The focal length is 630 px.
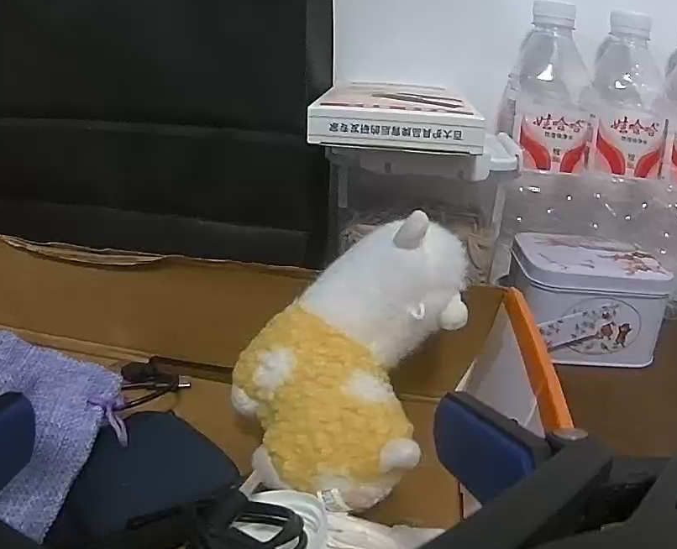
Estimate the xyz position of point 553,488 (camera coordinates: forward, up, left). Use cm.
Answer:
(7.8, -2.9, -3.0)

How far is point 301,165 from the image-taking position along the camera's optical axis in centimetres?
38.5

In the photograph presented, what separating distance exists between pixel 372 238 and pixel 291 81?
0.141m

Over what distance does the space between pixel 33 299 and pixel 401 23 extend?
1.103 ft

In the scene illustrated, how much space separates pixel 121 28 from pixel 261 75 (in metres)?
0.106

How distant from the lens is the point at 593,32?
440mm

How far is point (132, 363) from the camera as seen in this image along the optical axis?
33.2cm

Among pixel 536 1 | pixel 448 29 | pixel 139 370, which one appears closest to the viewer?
pixel 139 370

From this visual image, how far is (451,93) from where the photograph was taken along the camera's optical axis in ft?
1.464

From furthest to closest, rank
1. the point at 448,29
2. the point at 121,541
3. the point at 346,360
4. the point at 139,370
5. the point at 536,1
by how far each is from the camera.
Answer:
the point at 448,29 → the point at 536,1 → the point at 139,370 → the point at 346,360 → the point at 121,541

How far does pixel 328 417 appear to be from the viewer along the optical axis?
8.96 inches

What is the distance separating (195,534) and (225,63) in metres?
0.291

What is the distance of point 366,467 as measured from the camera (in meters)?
0.218

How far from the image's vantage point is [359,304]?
26.7 centimetres

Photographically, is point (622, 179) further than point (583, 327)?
Yes

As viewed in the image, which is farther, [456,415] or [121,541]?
[121,541]

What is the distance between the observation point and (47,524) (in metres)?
0.181

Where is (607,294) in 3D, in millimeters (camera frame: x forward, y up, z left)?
(371, -14, -171)

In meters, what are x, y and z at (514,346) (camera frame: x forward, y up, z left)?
(0.274, -0.032, -0.080)

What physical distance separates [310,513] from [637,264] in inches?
11.17

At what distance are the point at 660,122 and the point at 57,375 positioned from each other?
1.404ft

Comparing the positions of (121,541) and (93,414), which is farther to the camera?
(93,414)

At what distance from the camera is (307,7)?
1.142 ft
